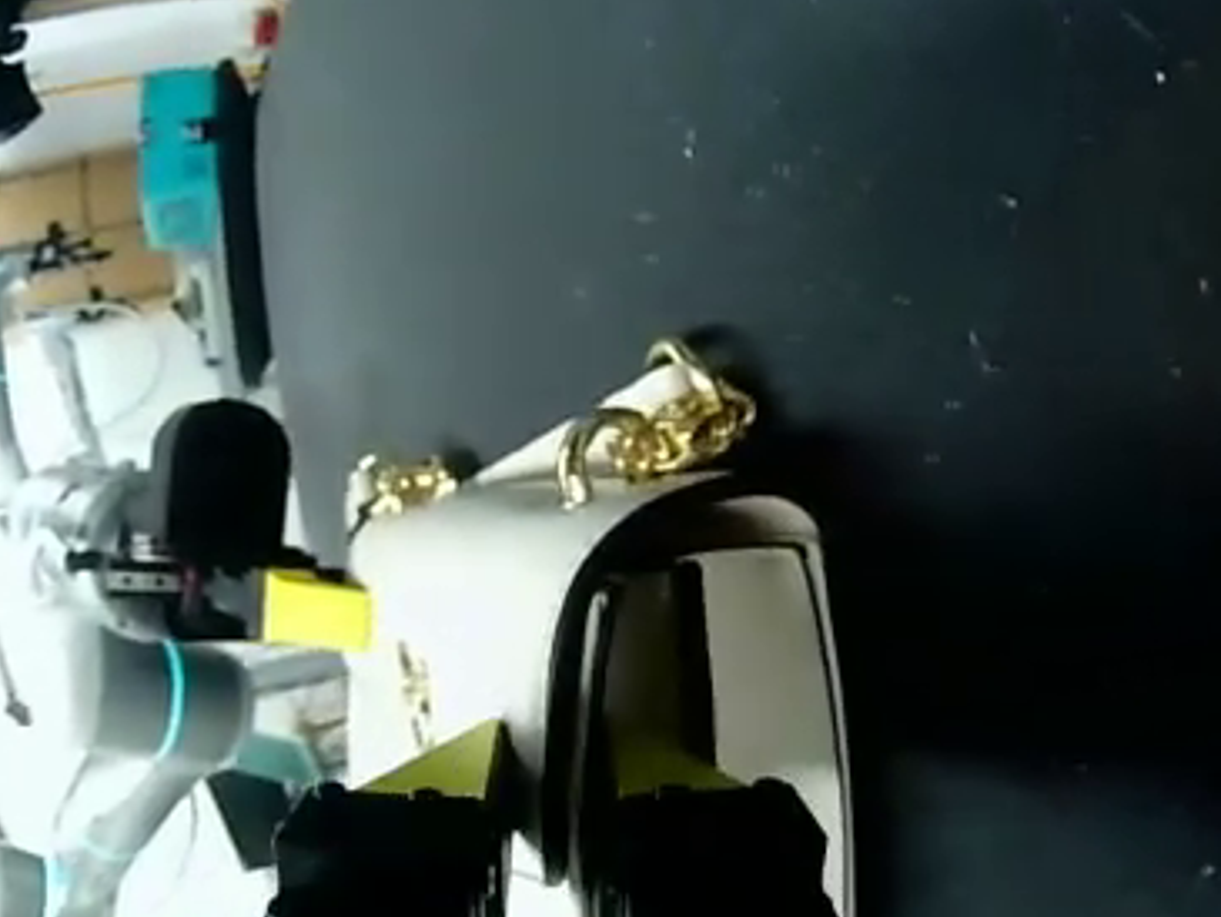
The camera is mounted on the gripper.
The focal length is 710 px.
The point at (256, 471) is 7 centimetres above the tabletop.
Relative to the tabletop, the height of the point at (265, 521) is 7 centimetres.
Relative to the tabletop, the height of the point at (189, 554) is 11 centimetres.
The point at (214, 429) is 9 centimetres above the tabletop.
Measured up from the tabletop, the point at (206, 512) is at 10 centimetres.
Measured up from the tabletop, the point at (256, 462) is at 7 centimetres.
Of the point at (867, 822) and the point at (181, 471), the point at (867, 822) is lower.
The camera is 10 centimetres above the tabletop.
